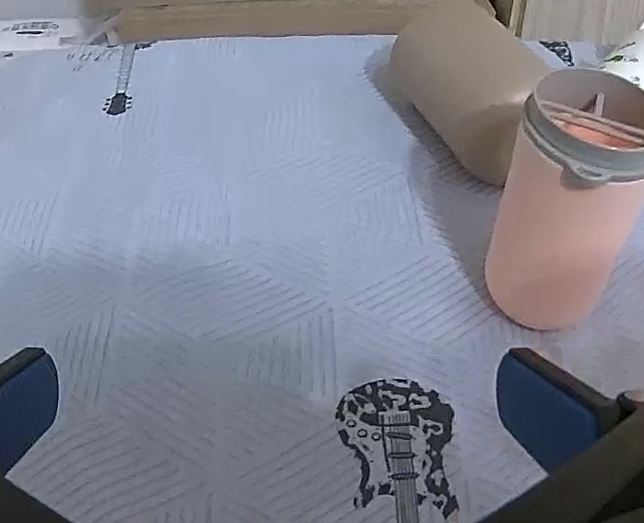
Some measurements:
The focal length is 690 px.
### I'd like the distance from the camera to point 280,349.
Point 280,349 sits about 12.2 inches away.

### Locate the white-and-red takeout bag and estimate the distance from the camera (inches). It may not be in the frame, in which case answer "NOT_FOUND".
NOT_FOUND

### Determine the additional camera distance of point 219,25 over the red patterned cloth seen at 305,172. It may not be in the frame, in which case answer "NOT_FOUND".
NOT_FOUND

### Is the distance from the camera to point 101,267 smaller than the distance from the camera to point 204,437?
No

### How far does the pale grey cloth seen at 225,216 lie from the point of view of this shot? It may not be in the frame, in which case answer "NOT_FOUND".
Around 14.5 inches.

